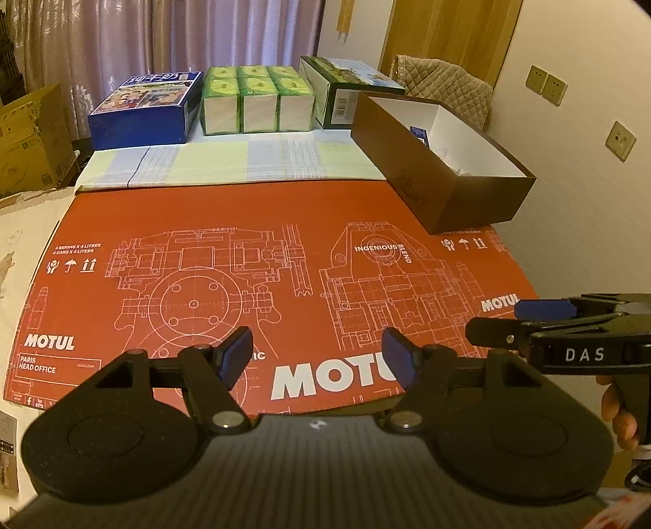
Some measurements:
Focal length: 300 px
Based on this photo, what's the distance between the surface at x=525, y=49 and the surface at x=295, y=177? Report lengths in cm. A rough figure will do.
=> 100 cm
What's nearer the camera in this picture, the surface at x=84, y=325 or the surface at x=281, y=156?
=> the surface at x=84, y=325
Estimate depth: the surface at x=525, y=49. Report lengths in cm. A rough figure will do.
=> 69 cm
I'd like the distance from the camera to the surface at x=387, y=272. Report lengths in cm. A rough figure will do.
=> 41 cm
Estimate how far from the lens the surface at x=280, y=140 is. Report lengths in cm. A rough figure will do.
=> 61 cm
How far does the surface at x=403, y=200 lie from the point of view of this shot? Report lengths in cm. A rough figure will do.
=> 53 cm
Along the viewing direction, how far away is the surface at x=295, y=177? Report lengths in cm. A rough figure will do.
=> 52 cm
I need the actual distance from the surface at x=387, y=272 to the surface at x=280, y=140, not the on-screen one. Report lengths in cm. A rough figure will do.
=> 38 cm
